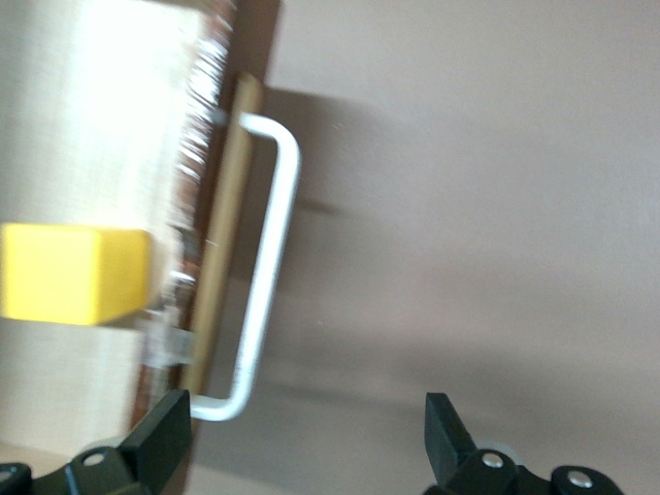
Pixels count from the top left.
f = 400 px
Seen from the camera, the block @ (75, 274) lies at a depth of 203 millimetres.
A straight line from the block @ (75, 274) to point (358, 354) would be 232 millimetres long.
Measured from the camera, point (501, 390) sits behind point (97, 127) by 95 millimetres.
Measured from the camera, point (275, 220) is 214 millimetres away.
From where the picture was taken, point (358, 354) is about 357 millimetres away.
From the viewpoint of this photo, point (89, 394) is 260 millimetres away.
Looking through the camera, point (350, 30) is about 343 millimetres away.
